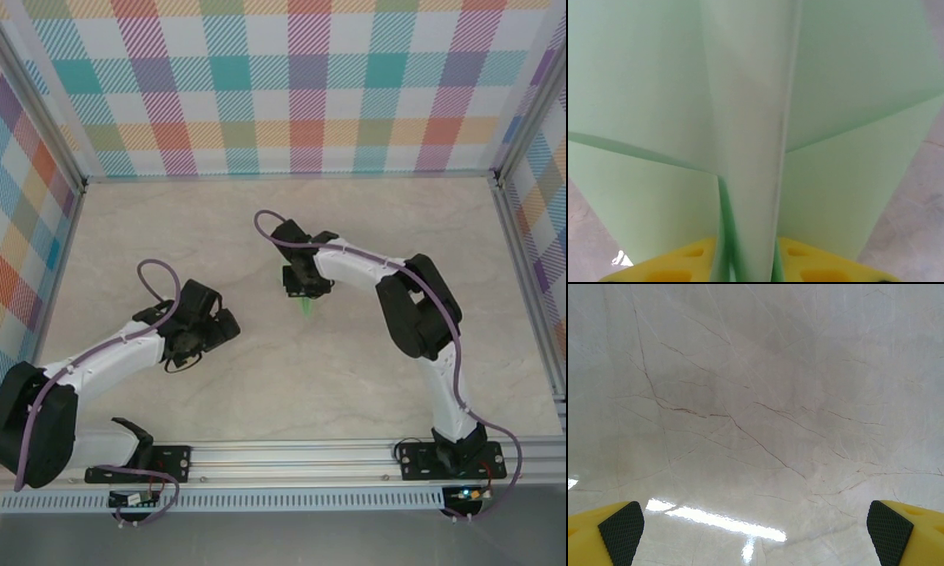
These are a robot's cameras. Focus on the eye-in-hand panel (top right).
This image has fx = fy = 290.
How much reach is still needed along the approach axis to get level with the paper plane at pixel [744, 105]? about 1.9 cm
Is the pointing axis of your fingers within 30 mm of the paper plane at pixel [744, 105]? no
